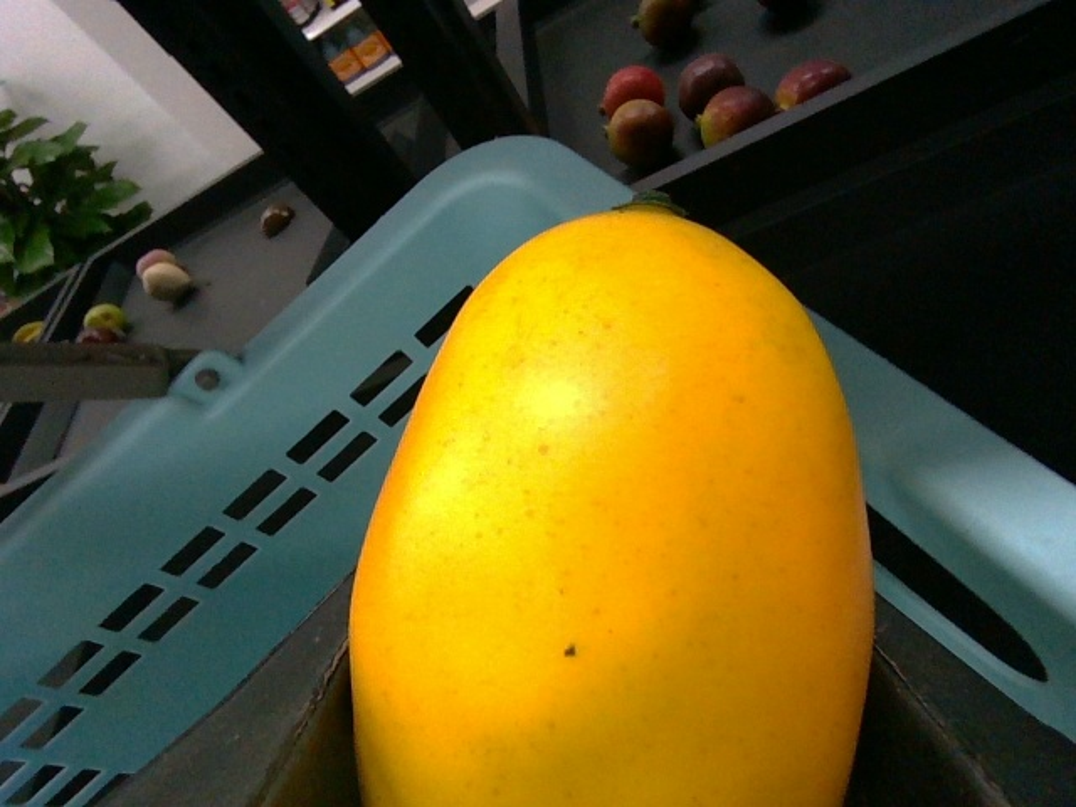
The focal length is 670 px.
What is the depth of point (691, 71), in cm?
77.6
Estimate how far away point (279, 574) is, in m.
0.26
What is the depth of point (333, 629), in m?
0.07
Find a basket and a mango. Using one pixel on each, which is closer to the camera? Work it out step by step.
Basket: pixel (192, 537), depth: about 22.9 cm
Mango: pixel (614, 592), depth: about 5.8 cm
Depths: 5.8 < 22.9
Answer: mango
